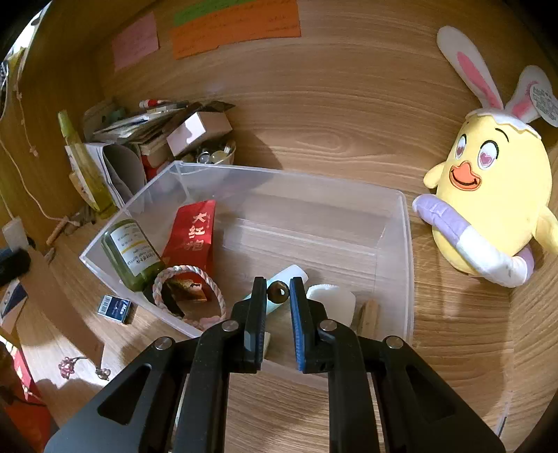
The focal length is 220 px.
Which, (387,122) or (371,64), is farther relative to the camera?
(387,122)

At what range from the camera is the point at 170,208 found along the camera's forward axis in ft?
0.81

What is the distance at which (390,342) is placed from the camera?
66mm

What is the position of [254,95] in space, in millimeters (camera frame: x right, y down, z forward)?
(-29, -194, 263)

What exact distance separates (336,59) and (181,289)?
0.30 metres

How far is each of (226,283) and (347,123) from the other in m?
0.25

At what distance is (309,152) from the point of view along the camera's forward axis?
0.30m

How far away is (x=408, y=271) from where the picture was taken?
0.369 feet

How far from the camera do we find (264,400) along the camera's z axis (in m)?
0.13

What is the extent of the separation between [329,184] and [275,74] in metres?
0.18

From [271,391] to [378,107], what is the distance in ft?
1.05

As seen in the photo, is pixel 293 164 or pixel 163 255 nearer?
pixel 163 255

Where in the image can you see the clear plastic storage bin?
[406,244]

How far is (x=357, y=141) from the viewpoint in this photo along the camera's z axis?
262 millimetres

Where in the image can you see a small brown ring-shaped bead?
(278, 292)

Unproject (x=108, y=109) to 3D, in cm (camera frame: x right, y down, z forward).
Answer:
(-37.0, -27.1, 31.1)

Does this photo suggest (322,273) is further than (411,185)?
No

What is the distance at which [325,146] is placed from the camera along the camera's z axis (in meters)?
0.28

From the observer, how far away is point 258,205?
239 millimetres
